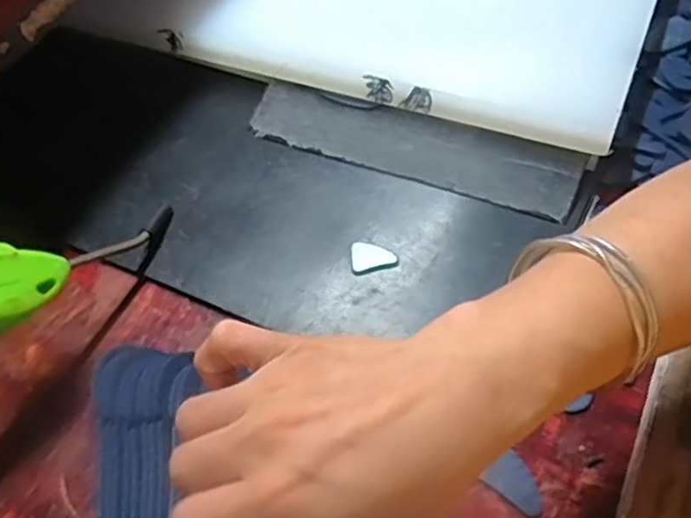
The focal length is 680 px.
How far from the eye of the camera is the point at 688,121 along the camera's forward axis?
0.48 m

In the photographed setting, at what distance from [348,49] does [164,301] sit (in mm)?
349

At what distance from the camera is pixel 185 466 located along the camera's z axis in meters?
0.24

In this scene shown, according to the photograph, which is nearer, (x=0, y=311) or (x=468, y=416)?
(x=468, y=416)

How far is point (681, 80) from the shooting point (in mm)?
501

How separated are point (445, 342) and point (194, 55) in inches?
15.42

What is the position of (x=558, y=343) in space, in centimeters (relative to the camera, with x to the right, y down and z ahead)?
(7.3, 2.9, 23.1)

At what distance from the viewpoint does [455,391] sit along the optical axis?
22.6 centimetres

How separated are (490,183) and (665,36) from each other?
0.21 m

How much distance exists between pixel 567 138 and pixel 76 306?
336 millimetres

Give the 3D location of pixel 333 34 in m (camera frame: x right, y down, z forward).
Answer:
(-0.012, -0.221, 0.674)

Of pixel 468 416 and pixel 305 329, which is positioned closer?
pixel 468 416

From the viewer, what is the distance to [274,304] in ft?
1.38

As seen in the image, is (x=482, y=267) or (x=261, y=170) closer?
(x=482, y=267)

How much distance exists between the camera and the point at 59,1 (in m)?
0.44

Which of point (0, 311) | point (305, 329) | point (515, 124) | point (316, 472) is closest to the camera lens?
point (316, 472)

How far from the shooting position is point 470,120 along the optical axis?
46.9 cm

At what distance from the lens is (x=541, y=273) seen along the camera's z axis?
0.834ft

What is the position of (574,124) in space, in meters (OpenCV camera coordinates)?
(0.167, -0.098, 0.493)

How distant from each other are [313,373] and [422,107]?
11.39 inches

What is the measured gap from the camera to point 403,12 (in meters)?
0.64

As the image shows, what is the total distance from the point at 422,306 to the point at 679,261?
17.8 centimetres

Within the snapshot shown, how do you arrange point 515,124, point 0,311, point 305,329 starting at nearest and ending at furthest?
point 0,311, point 305,329, point 515,124
